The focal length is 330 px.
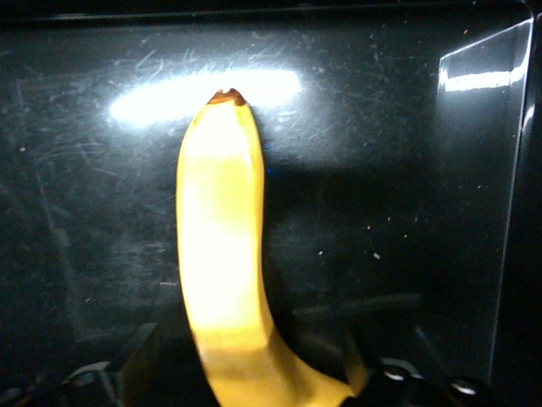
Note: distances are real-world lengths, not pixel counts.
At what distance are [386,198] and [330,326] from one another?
0.246ft

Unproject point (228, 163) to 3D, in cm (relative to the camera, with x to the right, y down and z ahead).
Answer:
(-1.7, -1.7, 12.6)

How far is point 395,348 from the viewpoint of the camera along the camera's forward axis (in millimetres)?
181

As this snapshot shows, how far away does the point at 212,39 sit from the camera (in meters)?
0.146

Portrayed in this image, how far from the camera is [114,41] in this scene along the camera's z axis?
0.146 meters

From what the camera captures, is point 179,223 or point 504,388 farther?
point 504,388

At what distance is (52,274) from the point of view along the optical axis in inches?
6.82

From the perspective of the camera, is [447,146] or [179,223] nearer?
[179,223]

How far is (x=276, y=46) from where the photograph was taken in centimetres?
14.7

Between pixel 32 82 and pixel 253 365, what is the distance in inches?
6.40

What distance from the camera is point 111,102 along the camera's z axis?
0.152 m

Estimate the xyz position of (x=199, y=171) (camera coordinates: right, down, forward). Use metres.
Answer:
(-0.029, -0.014, 0.127)

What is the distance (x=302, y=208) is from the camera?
16.4 cm

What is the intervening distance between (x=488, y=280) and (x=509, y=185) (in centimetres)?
5.1

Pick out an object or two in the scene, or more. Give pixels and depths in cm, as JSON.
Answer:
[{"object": "banana", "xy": [223, 264], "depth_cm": 13.3}]

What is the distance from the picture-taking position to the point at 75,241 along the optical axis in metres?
0.169

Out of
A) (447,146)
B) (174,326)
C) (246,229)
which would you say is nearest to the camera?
(246,229)

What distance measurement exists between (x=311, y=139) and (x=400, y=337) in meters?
0.119
